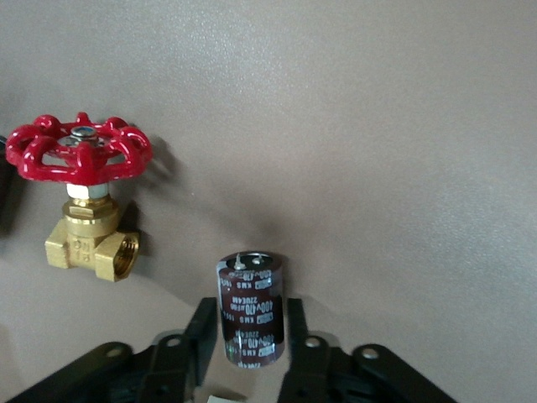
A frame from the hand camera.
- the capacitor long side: 53 mm
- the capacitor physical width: 29 mm
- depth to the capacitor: 140 mm
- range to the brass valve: 141 mm
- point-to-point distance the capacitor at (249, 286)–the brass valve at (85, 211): 79 mm
